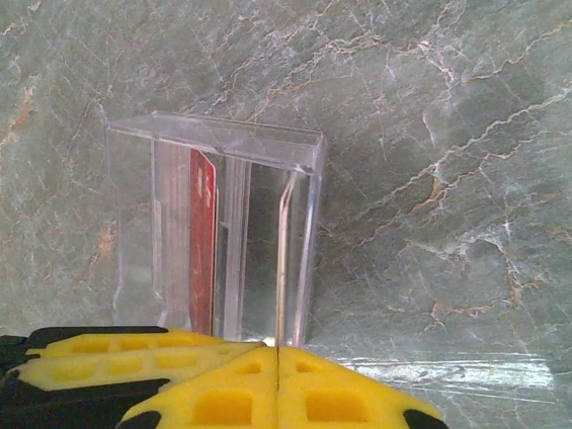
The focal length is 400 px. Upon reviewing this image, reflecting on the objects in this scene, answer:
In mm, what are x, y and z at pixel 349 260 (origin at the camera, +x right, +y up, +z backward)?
(28, -20, -173)

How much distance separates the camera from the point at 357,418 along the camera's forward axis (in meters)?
0.07

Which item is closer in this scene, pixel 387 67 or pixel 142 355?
pixel 142 355

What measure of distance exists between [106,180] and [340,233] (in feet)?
0.47

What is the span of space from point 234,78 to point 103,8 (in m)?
0.09

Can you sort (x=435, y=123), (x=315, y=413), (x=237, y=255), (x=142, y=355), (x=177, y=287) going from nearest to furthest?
(x=315, y=413), (x=142, y=355), (x=435, y=123), (x=237, y=255), (x=177, y=287)

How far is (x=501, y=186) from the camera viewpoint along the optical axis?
0.462 ft

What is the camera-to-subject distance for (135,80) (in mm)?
201

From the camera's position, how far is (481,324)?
0.15 meters

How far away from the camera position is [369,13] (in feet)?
0.48

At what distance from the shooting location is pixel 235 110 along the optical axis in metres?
0.18

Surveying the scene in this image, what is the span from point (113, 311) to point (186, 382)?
0.679ft

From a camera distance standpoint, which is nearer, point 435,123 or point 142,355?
point 142,355

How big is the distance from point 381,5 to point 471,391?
156mm

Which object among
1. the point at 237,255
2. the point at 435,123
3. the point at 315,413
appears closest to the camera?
the point at 315,413

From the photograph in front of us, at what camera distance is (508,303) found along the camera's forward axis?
14.9 cm

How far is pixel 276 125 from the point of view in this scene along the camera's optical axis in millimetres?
173

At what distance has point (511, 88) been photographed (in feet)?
0.43

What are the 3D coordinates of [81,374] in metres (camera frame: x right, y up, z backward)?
(-0.048, -0.038, -0.091)

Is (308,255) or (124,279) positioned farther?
(124,279)

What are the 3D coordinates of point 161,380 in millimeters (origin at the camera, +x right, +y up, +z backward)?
(-28, -37, -88)

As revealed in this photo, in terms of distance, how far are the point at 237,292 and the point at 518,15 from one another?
16.1 centimetres

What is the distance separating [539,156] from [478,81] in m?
0.03
